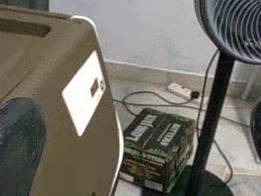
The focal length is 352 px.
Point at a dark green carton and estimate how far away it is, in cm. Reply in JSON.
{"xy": [157, 149], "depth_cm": 102.1}
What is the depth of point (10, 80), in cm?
27.9
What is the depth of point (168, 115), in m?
1.174
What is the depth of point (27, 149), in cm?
8.5
